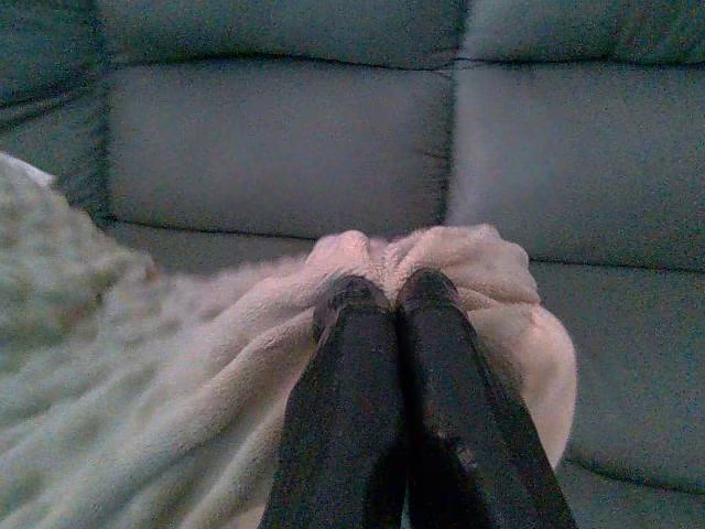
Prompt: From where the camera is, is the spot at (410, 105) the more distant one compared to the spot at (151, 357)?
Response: Yes

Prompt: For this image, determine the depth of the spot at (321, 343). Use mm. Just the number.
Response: 77

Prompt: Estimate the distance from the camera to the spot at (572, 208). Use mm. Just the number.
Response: 628

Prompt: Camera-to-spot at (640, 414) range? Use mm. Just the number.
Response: 458

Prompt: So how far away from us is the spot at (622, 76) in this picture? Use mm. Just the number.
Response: 615

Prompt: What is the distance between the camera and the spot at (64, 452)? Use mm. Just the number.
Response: 106

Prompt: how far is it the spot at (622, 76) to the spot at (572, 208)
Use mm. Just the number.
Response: 193

